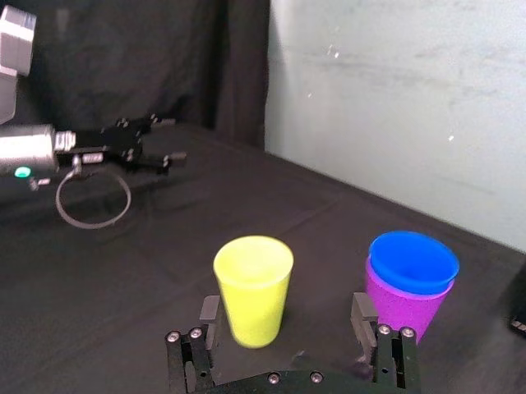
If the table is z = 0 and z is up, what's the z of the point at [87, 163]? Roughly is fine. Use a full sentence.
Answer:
Relative to the table, the height of the point at [87, 163] is 10 centimetres.
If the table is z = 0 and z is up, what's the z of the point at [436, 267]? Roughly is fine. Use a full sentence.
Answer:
Measured up from the table, the point at [436, 267] is at 8 centimetres.
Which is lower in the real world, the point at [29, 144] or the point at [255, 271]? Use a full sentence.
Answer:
The one that's lower is the point at [255, 271].
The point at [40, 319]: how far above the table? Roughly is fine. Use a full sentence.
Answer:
Measured up from the table, the point at [40, 319] is at 0 centimetres.
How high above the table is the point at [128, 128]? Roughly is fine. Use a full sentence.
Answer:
The point at [128, 128] is 13 centimetres above the table.
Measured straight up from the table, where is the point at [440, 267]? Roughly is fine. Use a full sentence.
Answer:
Relative to the table, the height of the point at [440, 267] is 8 centimetres.
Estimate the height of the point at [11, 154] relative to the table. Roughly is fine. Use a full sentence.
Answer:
Measured up from the table, the point at [11, 154] is at 13 centimetres.
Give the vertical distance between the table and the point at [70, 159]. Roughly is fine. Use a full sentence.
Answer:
Measured up from the table, the point at [70, 159] is at 11 centimetres.
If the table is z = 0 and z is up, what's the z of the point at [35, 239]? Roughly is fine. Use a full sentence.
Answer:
Relative to the table, the height of the point at [35, 239] is 0 centimetres.
